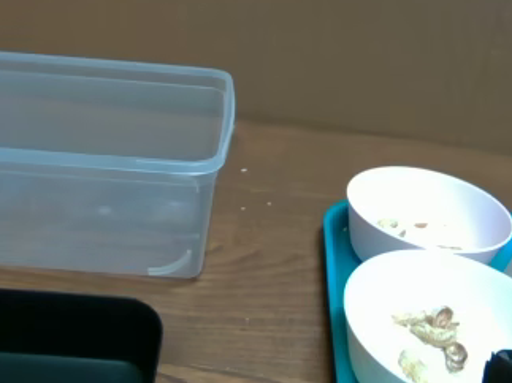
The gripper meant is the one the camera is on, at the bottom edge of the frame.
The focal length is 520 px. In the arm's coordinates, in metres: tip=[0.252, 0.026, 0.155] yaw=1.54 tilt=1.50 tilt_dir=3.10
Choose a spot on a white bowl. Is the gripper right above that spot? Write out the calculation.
White bowl: at (412, 280)
Going straight down, the gripper lands: below the picture
Offset right in the picture ≈ 0.120 m
Offset up in the picture ≈ 0.182 m
Picture right, in the arm's axes = (cos(yaw), sin(yaw)) = (cos(1.54), sin(1.54)) = (0.031, 1.000)
Picture up, in the arm's axes = (-sin(yaw), cos(yaw)) = (-1.000, 0.031)
Move = offset right · picture right + offset up · picture up = 0.120 · (0.031, 1.000) + 0.182 · (-1.000, 0.031) = (-0.178, 0.126) m
Goal = tip + move = (0.252, 0.026) + (-0.178, 0.126) = (0.074, 0.152) m
Distance to move = √((-0.178)² + 0.126²) = 0.218 m
Lined up (within 0.02 m)? 0.218 ≥ 0.02, so no
